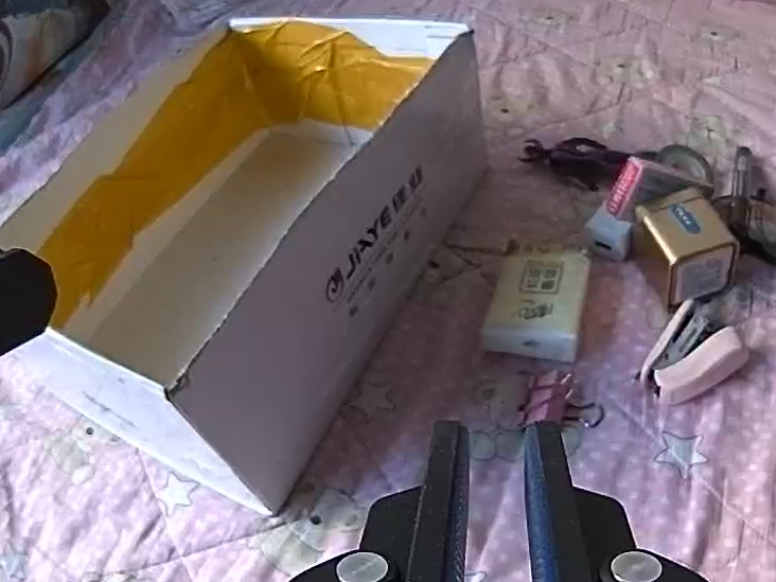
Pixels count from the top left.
[request] If the image were flipped so that left becomes right, which side of the pink stapler would the tissue pack be on, right or left?
[reply] right
[request] From the viewpoint of someone looking out from the camera, is the gold box at (692,247) on their left or right?
[reply] right
[request] If the pink stapler is pushed straight away from the tissue pack, which way does the pink stapler slide in the image, left or right?
[reply] right
